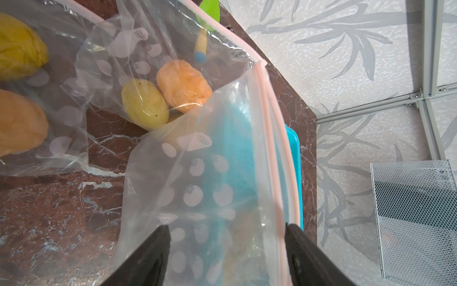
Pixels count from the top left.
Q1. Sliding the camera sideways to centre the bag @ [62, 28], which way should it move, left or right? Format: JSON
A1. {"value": "left"}

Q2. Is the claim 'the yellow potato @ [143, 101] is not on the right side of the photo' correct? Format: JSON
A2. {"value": "yes"}

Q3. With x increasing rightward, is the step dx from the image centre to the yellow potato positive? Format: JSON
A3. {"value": "no"}

